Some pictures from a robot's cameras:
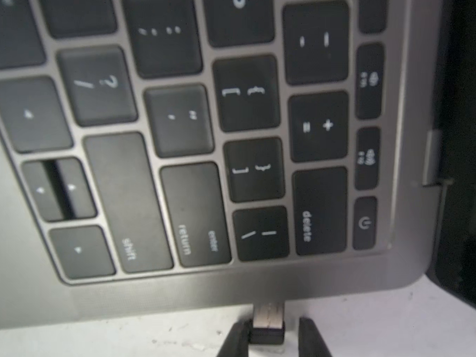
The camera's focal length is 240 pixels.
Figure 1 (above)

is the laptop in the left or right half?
left
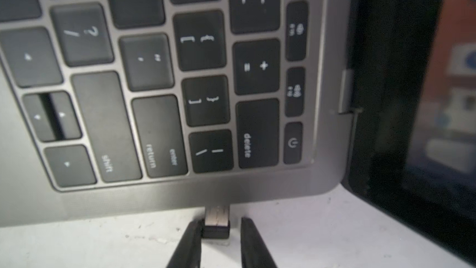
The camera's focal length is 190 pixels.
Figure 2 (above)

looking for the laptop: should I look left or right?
left
